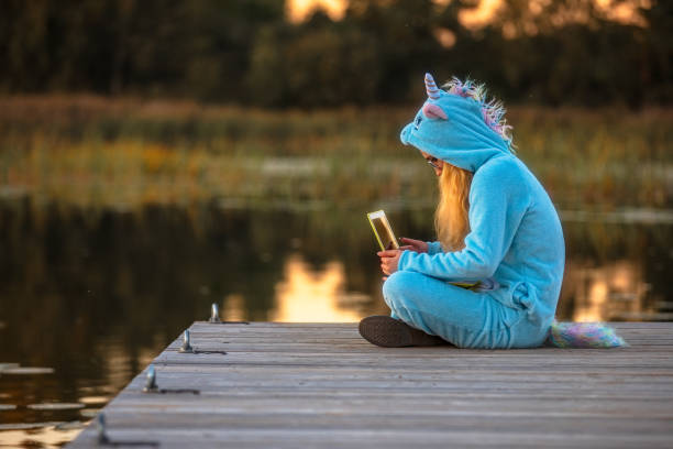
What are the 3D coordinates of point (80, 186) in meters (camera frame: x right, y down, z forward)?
(-4.10, -0.61, 37.66)

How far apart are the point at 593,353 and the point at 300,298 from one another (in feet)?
28.8

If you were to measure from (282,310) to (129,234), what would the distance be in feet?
31.4

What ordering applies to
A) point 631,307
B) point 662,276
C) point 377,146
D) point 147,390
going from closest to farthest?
point 147,390, point 631,307, point 662,276, point 377,146

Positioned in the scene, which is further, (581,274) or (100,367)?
(581,274)

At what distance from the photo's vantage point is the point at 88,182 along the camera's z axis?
38.2 m

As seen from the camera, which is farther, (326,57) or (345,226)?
(326,57)

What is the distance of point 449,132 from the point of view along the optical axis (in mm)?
8261

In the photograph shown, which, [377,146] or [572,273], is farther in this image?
[377,146]

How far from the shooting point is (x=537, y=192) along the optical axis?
26.7ft

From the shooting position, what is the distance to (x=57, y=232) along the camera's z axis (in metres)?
25.8

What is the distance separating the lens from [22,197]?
33987 millimetres

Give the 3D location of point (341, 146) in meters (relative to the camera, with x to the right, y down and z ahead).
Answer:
(0.08, -1.24, 37.51)

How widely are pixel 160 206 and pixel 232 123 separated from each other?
1567 cm

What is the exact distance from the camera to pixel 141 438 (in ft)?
19.5

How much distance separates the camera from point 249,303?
16933 mm

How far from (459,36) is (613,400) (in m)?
70.5

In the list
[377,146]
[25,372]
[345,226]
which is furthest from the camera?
[377,146]

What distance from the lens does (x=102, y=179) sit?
38447 millimetres

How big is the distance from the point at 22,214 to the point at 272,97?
154 feet

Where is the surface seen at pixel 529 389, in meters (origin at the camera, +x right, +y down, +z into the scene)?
(0.59, 0.51, 7.22)

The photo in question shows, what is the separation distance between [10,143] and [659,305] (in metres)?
25.1

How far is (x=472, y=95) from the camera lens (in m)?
8.41
